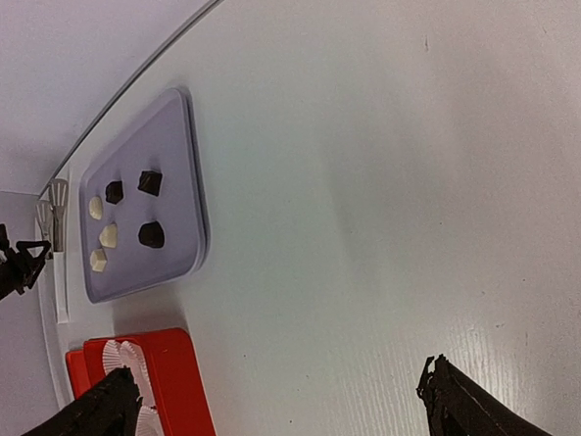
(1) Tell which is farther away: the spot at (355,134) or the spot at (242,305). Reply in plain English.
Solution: The spot at (242,305) is farther.
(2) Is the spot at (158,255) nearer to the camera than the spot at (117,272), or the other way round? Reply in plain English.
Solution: The spot at (158,255) is the nearer one.
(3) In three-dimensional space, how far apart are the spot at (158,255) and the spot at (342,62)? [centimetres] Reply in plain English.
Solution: About 28.1 cm, straight-line.
